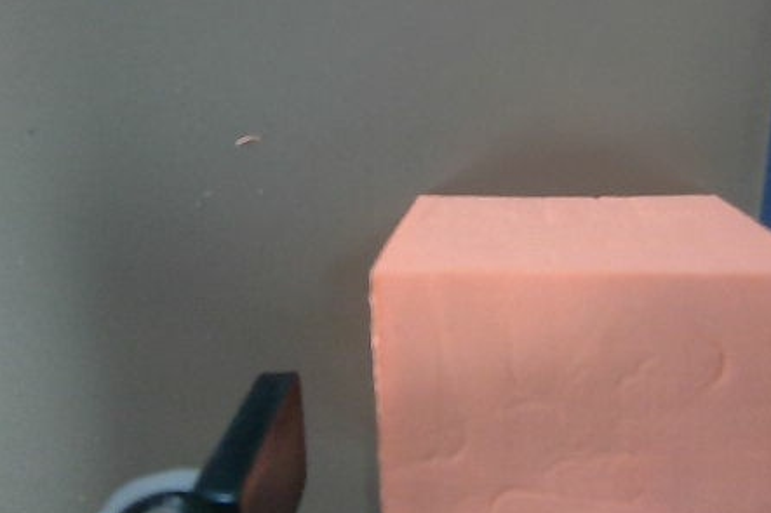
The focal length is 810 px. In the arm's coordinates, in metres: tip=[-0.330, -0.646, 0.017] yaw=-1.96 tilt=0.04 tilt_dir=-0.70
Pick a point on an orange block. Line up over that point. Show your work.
Orange block: pixel (601, 366)
Where the gripper would land: (544, 394)
Gap right in the image ≈ 0.006 m
Gap up in the image ≈ 0.023 m
Image right, in the arm's axes = (cos(yaw), sin(yaw)) = (cos(-1.96), sin(-1.96)) = (-0.379, -0.925)
Image up, in the arm's axes = (-sin(yaw), cos(yaw)) = (0.925, -0.379)
Move = gap right * image right + gap up * image up = 0.006 * (-0.379, -0.925) + 0.023 * (0.925, -0.379) = (0.019, -0.014) m
New position = tip + move = (-0.330, -0.646) + (0.019, -0.014) = (-0.311, -0.660) m
Length of the move = sqrt(0.019^2 + (-0.014)^2) = 0.024 m
Already lined up (within 0.02 m)? 0.024 >= 0.02, so no
